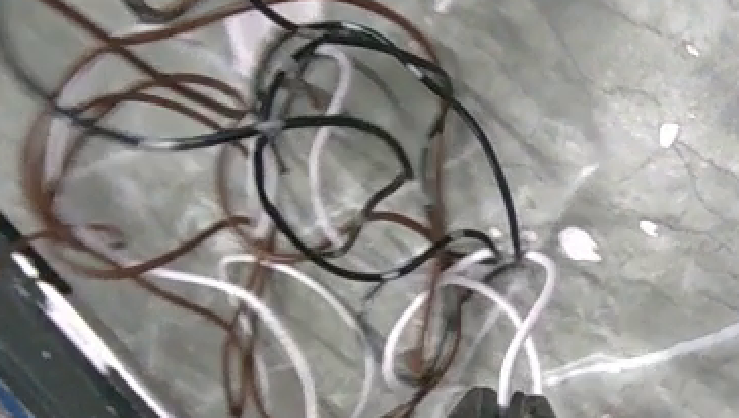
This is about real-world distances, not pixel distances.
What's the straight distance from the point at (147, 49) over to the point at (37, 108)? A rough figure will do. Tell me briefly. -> Best guess: 2 in.
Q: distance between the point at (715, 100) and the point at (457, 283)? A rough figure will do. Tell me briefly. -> Looks like 3 in.
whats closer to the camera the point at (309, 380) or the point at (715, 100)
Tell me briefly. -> The point at (715, 100) is nearer the lens.
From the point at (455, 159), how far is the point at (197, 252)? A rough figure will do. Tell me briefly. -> Approximately 3 in.
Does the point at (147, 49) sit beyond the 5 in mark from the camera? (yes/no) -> Yes.
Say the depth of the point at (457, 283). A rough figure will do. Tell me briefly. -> 7 in or so.
